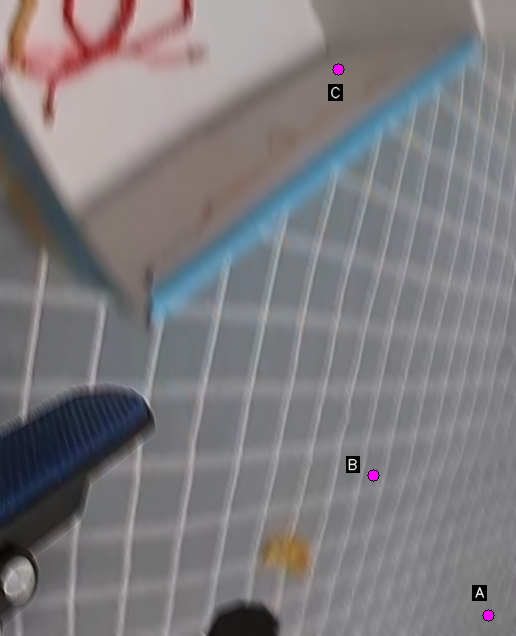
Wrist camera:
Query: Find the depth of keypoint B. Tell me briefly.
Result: It's about 52.5 cm away.
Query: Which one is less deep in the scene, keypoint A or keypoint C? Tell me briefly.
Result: Keypoint C.
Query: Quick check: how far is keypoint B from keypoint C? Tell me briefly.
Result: Looks like 35.6 cm.
